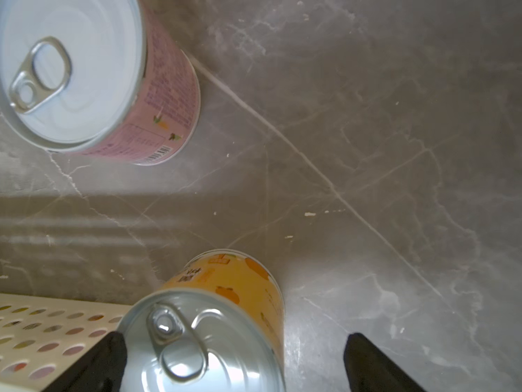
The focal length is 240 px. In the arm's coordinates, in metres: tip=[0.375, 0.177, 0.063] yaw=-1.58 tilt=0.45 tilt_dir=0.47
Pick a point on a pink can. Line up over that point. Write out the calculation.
Pink can: at (91, 77)
Where the gripper would land: (231, 345)
Offset right in the picture ≈ -0.057 m
Offset up in the picture ≈ 0.100 m
Picture right, in the arm's axes = (cos(yaw), sin(yaw)) = (cos(-1.58), sin(-1.58)) = (-0.009, -1.000)
Picture up, in the arm's axes = (-sin(yaw), cos(yaw)) = (1.000, -0.009)
Move = offset right × picture right + offset up × picture up = -0.057 × (-0.009, -1.000) + 0.100 × (1.000, -0.009) = (0.101, 0.056) m
Target = tip + move = (0.375, 0.177) + (0.101, 0.056) = (0.476, 0.233) m
Length of the move = √(0.101² + 0.056²) = 0.115 m
Lined up to begin with (within 0.02 m)? 0.115 ≥ 0.02, so no
